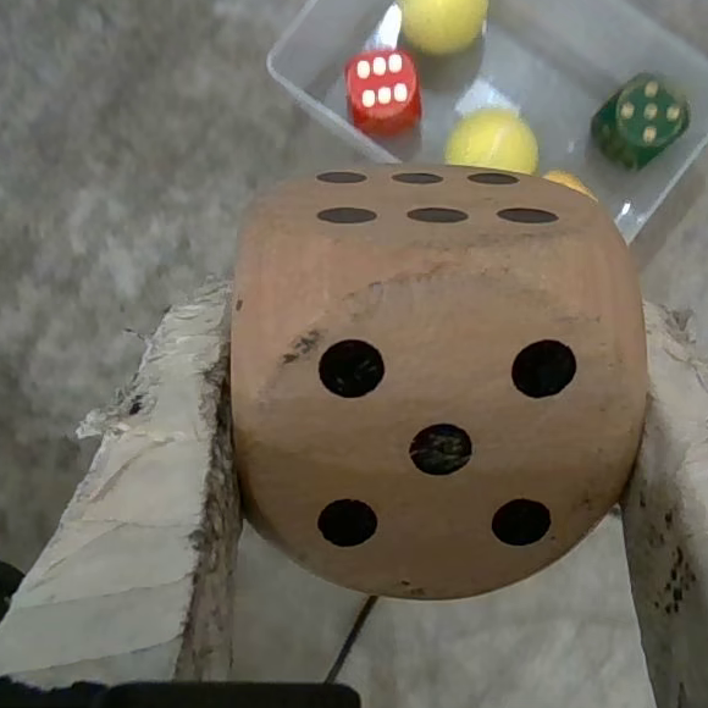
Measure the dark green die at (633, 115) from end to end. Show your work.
True size ≈ 5.0 cm
Opposite edges: (614, 96), (665, 147)
Apparent size = √((665 - 614)² + (147 - 96)²) = 72 px
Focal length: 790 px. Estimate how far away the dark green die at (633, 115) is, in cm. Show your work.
Depth = focal length · true size / apparent size = 790 · 5.0 / 72 = 54.9 cm
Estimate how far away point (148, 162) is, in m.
0.615
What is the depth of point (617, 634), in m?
0.579
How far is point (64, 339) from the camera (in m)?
0.613
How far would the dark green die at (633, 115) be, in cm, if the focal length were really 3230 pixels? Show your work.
Depth = focal length · true size / apparent size = 3230 · 5.0 / 72 = 224.3 cm
